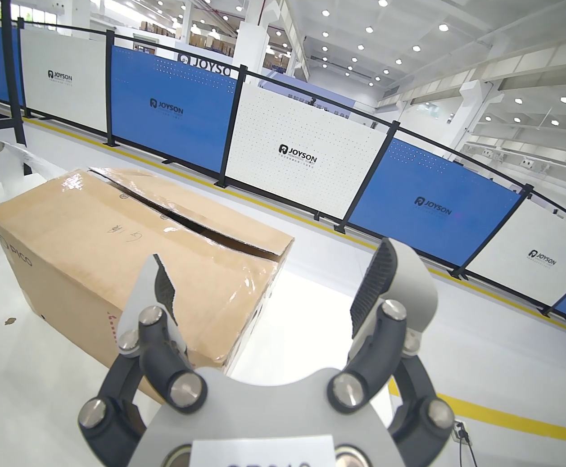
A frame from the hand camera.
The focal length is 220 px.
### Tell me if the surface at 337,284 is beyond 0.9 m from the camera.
Yes

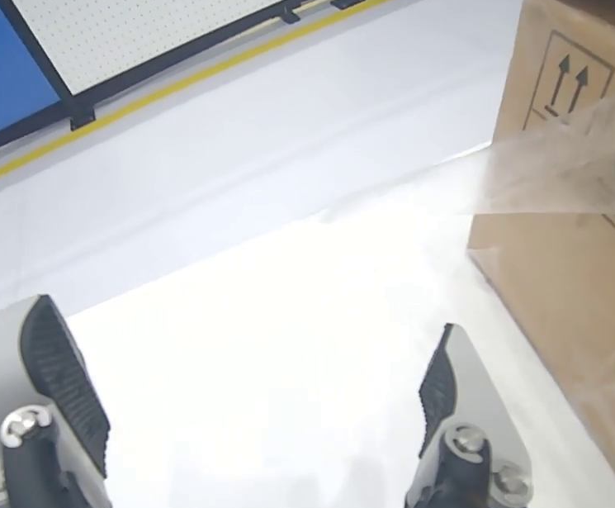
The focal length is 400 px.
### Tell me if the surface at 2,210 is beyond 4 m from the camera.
No

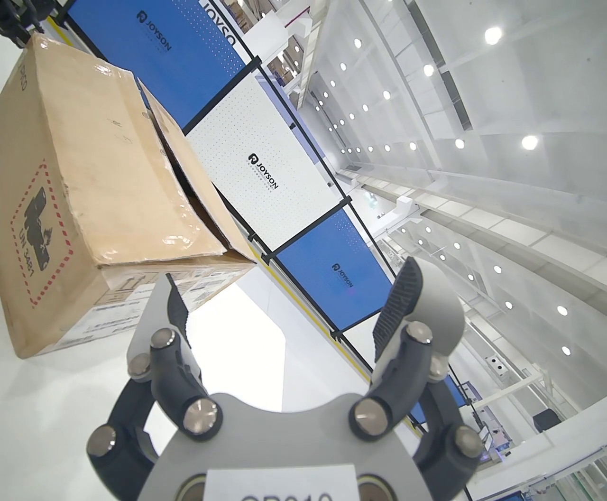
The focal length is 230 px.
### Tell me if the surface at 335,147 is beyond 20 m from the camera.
No

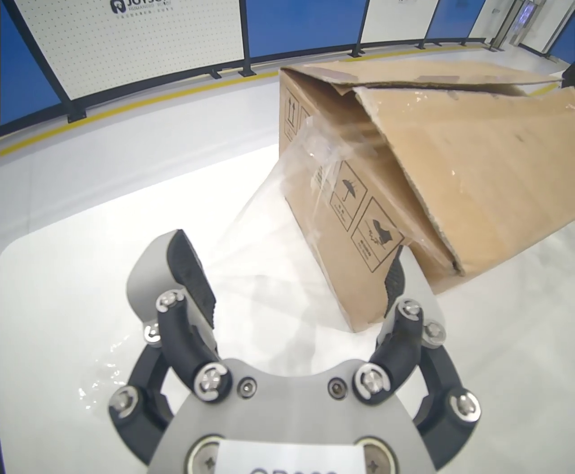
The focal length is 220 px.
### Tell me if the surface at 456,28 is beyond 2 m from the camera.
Yes

